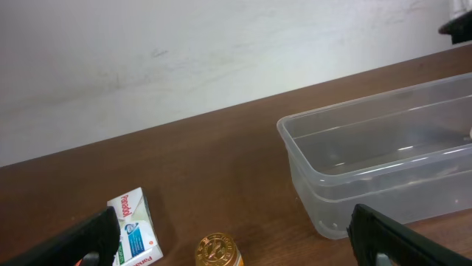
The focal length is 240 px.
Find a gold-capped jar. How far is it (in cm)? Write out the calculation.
Position in the image: (217, 252)
Edge pixels: (196, 249), (237, 249)
Span in pixels = 237 - 196 = 41 px
Physical span: about 3.9 cm
Depth = focal length * physical span / span in pixels = 240 * 3.9 / 41 = 22.8 cm
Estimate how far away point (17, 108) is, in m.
0.547
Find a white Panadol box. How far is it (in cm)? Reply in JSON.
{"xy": [140, 252], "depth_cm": 26.5}
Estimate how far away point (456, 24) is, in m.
0.254
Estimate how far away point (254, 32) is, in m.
0.565
